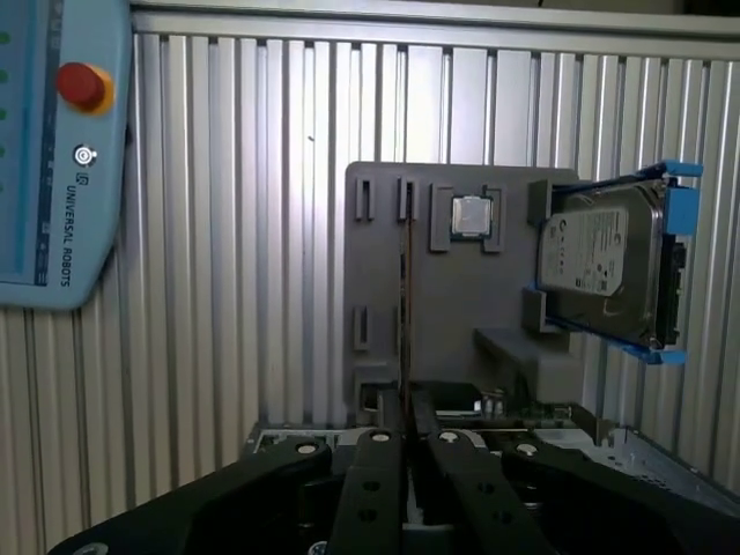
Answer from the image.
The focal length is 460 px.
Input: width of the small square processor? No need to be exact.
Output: 34 mm
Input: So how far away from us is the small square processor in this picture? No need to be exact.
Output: 386 mm
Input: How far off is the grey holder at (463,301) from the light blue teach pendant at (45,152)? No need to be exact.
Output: 354 mm
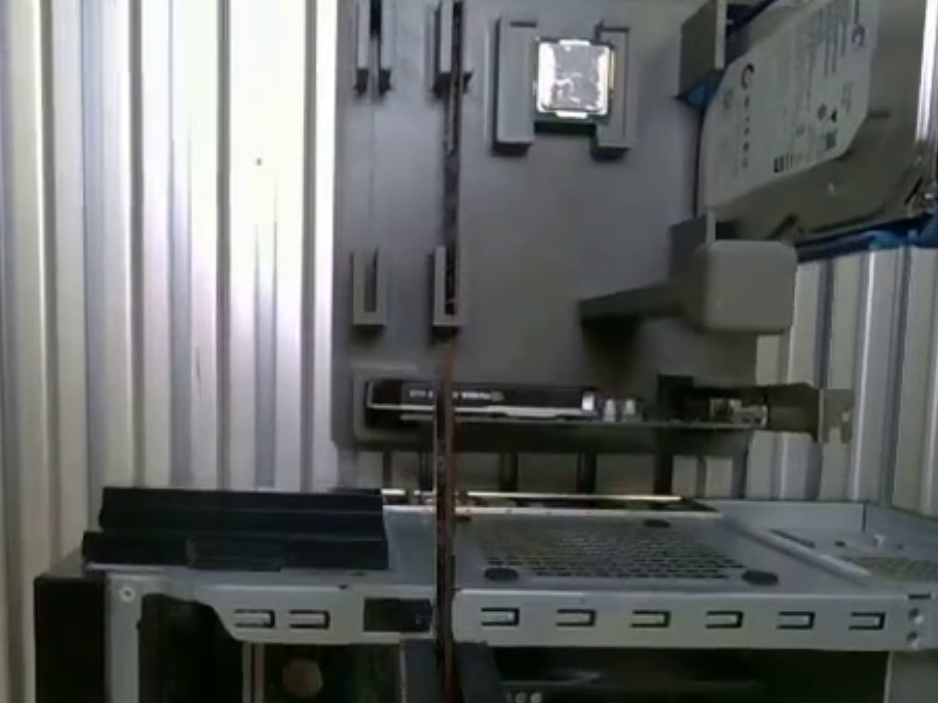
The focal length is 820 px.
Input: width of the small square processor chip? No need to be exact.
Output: 34 mm
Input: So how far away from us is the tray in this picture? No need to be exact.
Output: 383 mm
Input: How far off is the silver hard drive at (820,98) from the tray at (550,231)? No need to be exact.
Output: 123 mm
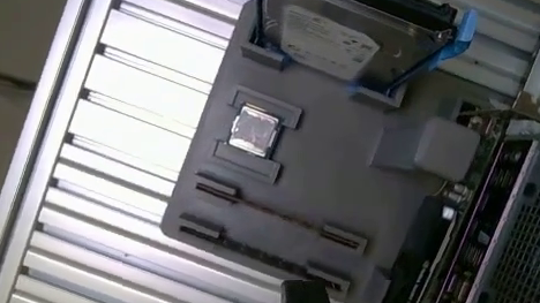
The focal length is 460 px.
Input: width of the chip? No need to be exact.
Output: 35 mm
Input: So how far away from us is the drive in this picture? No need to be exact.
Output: 253 mm
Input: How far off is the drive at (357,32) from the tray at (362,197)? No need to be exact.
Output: 157 mm
